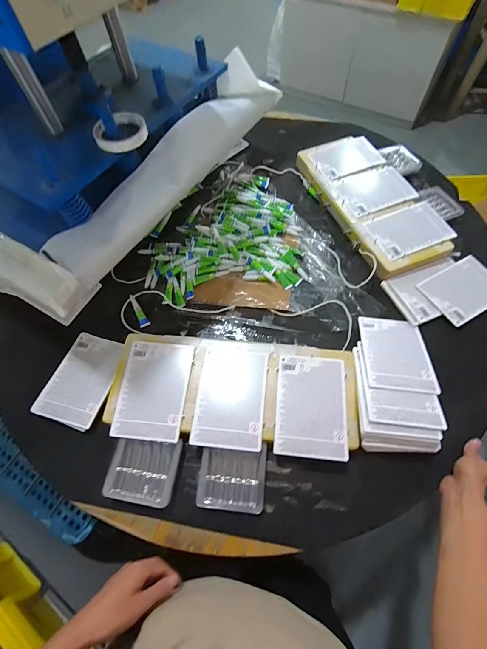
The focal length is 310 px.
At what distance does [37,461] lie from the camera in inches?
20.67

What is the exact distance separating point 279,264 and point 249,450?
0.387 metres

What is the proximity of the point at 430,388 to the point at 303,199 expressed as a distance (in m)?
0.532

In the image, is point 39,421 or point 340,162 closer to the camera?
point 39,421

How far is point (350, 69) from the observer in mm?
2110

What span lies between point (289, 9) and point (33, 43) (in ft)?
7.993

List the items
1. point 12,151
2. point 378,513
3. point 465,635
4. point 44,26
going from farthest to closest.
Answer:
point 12,151 → point 378,513 → point 44,26 → point 465,635

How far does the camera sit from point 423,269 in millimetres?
664

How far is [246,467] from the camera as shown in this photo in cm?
50.4

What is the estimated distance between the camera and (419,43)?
180.4cm

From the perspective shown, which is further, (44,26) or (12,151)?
(12,151)

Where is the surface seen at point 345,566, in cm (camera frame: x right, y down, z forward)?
(34.5, 82.0, 101.8)

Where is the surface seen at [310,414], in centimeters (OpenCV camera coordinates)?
(11.1, 15.0, 50.6)

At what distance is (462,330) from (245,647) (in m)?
0.605

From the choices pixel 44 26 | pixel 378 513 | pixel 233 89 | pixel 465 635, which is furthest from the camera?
pixel 233 89

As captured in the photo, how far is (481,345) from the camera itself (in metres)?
0.584

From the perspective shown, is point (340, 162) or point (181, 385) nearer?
point (181, 385)

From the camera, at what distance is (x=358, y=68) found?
2.078m

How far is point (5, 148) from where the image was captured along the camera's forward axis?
55.3 centimetres

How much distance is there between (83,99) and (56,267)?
354mm

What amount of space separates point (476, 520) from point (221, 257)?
2.003 feet

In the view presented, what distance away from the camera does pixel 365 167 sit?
2.531ft

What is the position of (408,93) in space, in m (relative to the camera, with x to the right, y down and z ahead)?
(1.059, -1.478, 1.994)
